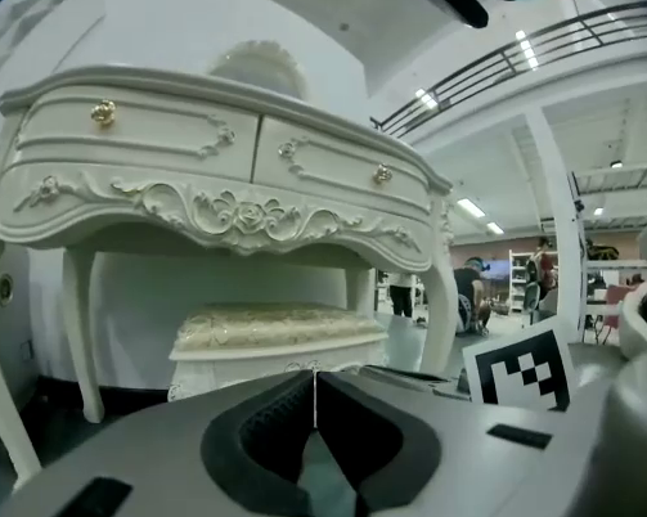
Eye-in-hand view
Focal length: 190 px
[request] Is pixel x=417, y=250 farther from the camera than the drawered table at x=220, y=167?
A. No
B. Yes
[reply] B
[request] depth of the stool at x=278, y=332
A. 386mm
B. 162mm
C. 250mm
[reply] C
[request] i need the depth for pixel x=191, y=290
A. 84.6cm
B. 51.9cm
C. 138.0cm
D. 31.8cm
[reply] B
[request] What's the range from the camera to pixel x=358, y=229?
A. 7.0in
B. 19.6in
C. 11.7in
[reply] C
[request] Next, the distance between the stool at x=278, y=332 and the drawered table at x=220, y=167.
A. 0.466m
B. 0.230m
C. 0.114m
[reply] B
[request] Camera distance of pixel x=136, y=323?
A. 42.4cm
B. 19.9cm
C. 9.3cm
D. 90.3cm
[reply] A
